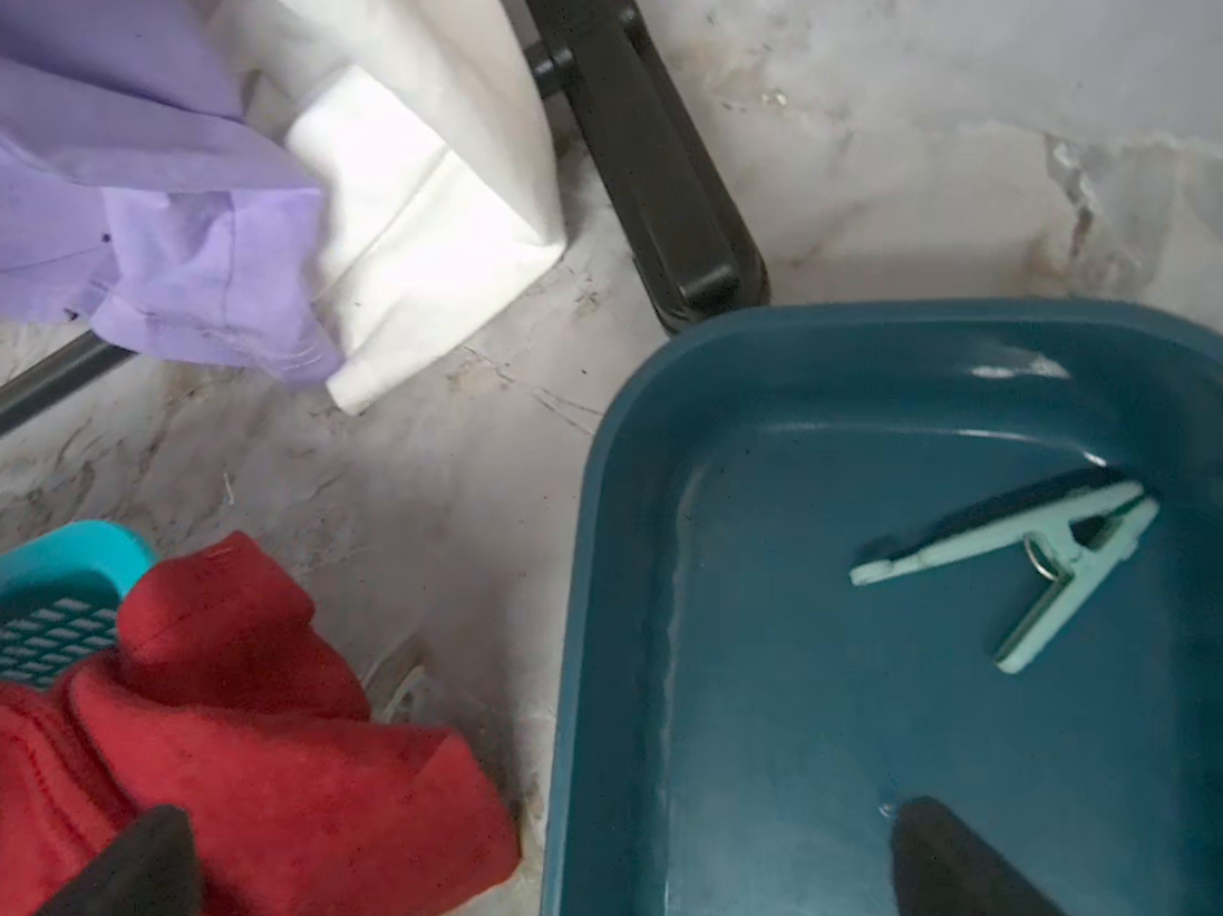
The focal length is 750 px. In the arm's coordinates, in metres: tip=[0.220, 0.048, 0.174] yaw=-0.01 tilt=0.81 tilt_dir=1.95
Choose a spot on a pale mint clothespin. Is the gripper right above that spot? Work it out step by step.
Pale mint clothespin: pixel (1077, 566)
Spot straight below the gripper: (732, 721)
Gap right in the picture ≈ 0.097 m
Gap up in the picture ≈ 0.043 m
Picture right, in the arm's axes = (cos(yaw), sin(yaw)) = (cos(-0.01), sin(-0.01)) = (1.000, -0.010)
Picture up, in the arm's axes = (-sin(yaw), cos(yaw)) = (0.010, 1.000)
Move = gap right × picture right + gap up × picture up = 0.097 × (1.000, -0.010) + 0.043 × (0.010, 1.000) = (0.097, 0.042) m
Target = tip + move = (0.220, 0.048) + (0.097, 0.042) = (0.317, 0.090) m
Distance to move = √(0.097² + 0.042²) = 0.106 m
Lined up (within 0.02 m)? 0.106 ≥ 0.02, so no
